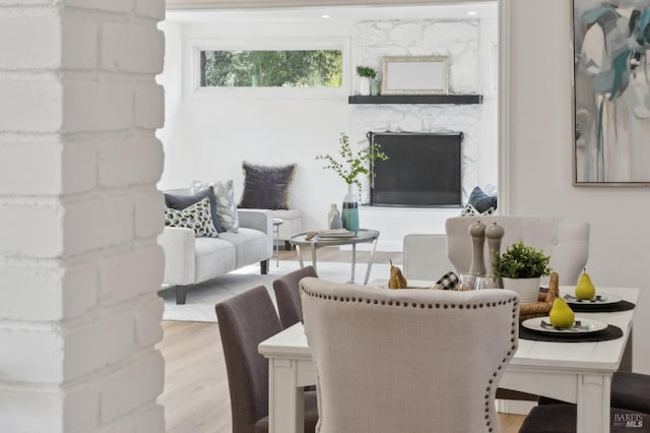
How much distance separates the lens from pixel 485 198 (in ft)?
27.4

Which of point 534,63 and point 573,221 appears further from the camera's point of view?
point 534,63

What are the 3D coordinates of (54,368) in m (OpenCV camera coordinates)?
(-0.35, 0.20, 1.27)

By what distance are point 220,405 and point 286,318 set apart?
64.9 inches

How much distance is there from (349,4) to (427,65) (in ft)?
18.3

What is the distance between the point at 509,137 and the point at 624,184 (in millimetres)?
601

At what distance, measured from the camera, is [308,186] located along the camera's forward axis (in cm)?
1152

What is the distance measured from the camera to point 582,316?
9.81ft

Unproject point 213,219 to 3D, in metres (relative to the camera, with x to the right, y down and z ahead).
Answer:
(-0.99, 0.02, 8.61)

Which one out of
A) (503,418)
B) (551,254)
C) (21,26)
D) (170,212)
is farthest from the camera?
(170,212)

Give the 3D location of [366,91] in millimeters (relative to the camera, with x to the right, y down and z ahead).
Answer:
(472, -1428, 11148)

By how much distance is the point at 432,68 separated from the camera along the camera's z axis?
10992mm

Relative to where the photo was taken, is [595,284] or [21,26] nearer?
[21,26]

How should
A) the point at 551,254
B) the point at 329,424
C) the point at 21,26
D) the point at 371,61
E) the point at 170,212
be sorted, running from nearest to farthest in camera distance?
the point at 21,26 < the point at 329,424 < the point at 551,254 < the point at 170,212 < the point at 371,61

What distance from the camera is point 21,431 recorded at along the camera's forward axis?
1295 millimetres

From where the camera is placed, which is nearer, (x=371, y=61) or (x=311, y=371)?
(x=311, y=371)

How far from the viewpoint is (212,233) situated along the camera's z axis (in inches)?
333

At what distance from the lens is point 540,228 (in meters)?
3.91

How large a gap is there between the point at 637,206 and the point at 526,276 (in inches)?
77.2

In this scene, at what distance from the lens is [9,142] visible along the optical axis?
128 cm

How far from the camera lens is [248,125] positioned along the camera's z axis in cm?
1168

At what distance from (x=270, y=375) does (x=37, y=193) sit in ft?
4.43

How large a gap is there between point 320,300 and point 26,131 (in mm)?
941
